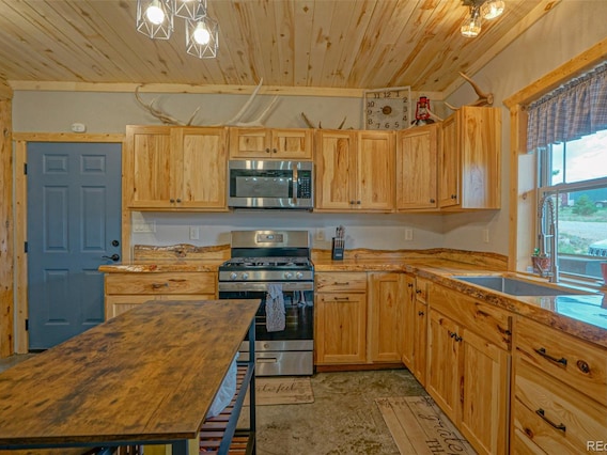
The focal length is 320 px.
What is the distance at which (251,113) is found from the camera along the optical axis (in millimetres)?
3353

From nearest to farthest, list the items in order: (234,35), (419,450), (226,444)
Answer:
(226,444), (419,450), (234,35)

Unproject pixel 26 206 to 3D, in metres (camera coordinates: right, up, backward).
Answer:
(-2.73, 0.21, -3.23)

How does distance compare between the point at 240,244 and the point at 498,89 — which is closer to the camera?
the point at 498,89

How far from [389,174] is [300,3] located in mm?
1596

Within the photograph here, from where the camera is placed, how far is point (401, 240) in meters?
3.38

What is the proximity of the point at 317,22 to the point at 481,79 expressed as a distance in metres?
1.48

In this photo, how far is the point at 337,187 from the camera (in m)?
3.01

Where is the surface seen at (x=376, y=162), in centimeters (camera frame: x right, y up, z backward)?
(71, 62, -302)

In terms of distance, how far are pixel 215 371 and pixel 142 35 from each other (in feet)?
8.56

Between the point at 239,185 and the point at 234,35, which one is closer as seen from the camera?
the point at 234,35

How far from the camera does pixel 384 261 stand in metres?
3.34

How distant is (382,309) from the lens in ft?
8.99

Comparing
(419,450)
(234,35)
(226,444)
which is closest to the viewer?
(226,444)

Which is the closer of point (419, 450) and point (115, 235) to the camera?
point (419, 450)

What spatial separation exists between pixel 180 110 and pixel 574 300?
11.5 feet

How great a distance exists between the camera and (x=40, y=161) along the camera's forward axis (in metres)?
3.24

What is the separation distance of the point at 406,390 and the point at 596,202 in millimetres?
1797

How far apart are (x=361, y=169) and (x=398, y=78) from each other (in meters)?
1.00

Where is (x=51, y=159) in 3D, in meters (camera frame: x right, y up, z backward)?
(-2.51, 0.68, -3.25)

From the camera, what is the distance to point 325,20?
221 cm

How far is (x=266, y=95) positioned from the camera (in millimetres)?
3336

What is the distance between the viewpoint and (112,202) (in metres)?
3.27
